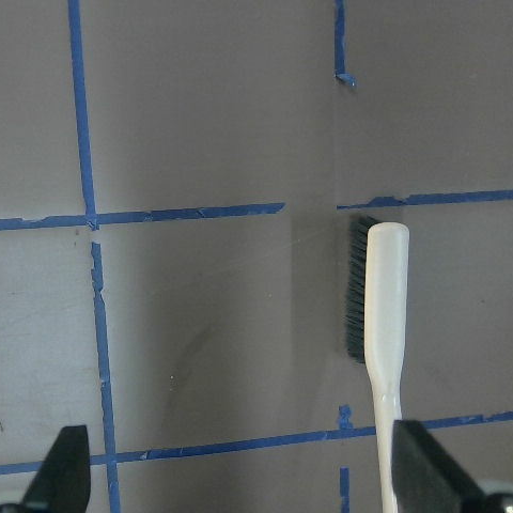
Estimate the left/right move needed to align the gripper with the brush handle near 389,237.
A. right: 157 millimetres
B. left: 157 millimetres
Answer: A.
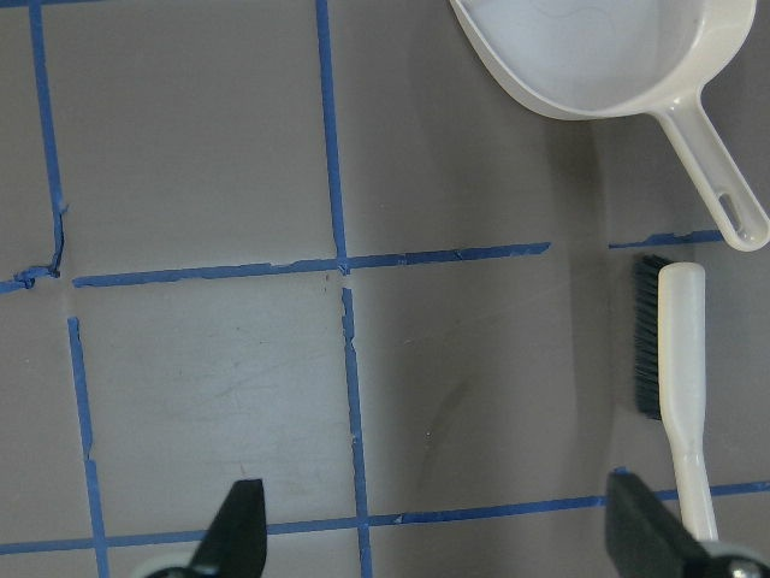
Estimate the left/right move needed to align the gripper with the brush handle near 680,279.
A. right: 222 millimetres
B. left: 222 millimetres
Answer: A.
